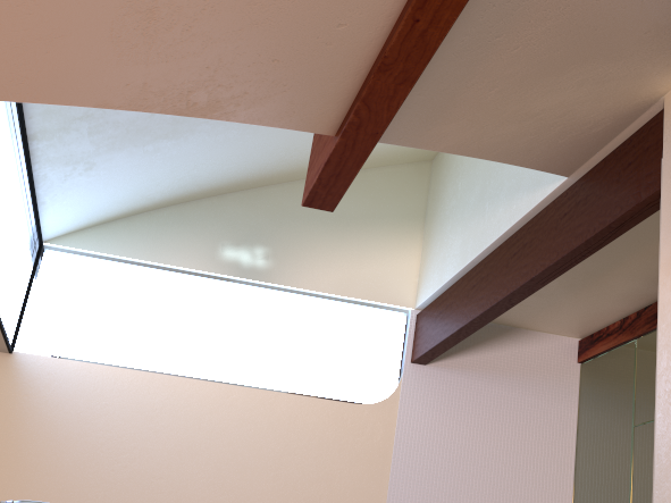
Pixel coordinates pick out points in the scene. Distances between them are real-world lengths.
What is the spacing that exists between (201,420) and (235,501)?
1.48ft

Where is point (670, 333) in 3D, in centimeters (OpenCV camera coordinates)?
(95, 23, 279)

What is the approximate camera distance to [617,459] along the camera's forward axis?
201 inches

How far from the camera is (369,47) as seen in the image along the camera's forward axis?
90.1 inches

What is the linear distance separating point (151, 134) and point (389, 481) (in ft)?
7.23

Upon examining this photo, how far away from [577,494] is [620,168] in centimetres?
266

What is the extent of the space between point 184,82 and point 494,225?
2667 millimetres

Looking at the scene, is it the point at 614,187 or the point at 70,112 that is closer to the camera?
the point at 614,187

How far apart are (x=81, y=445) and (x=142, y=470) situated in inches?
12.8

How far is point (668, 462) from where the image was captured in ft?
8.67

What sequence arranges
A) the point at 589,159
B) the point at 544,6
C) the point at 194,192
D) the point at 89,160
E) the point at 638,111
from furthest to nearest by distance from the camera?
the point at 194,192 > the point at 89,160 > the point at 589,159 > the point at 638,111 > the point at 544,6

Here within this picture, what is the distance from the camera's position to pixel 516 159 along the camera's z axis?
3448 millimetres

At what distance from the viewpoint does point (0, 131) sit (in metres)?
3.84

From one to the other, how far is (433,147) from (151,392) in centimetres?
270

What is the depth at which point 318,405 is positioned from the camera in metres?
5.40

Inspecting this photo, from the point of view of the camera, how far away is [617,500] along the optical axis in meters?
5.02

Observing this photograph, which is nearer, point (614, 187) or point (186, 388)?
point (614, 187)

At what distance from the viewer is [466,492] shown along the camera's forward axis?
5.41 metres

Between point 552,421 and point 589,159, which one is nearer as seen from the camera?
point 589,159

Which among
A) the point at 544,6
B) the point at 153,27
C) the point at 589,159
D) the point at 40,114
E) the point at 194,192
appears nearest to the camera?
the point at 153,27

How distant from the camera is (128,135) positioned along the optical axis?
14.9 ft

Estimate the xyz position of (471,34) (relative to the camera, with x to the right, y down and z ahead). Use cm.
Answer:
(32, -51, 238)

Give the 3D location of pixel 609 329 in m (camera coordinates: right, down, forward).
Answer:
(1.52, 0.44, 5.50)
